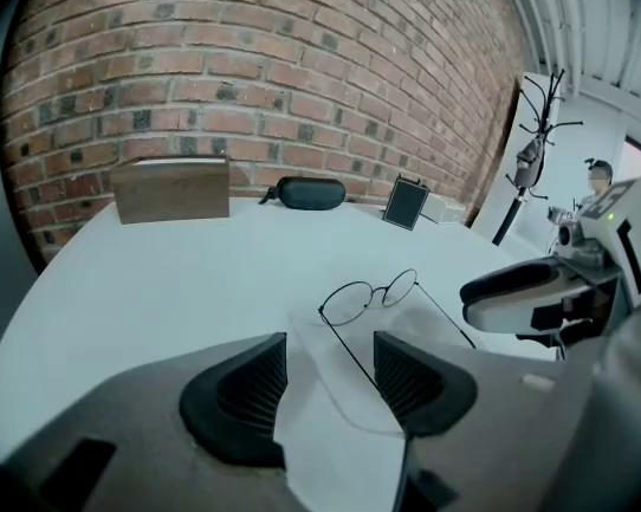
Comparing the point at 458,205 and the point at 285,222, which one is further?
the point at 458,205

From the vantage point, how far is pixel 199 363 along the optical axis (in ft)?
0.20

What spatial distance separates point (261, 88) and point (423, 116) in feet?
1.76

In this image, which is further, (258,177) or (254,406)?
(258,177)

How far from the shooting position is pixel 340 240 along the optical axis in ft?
1.04

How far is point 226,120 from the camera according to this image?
11.38 inches

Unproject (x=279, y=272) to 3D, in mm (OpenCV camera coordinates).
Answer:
(-51, 21, 220)

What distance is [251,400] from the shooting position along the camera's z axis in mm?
67

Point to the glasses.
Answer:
[368, 297]

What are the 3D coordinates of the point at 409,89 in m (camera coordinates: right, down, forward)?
(0.270, -0.515, 0.382)

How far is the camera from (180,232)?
23.9 centimetres

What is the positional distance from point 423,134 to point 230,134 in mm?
630

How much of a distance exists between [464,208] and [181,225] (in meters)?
0.95

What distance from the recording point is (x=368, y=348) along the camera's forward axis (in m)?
0.16

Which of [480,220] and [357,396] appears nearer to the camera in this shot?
[357,396]

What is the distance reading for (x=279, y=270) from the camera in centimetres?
22.3

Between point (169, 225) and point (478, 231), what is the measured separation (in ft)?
5.17

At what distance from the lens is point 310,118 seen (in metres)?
0.36
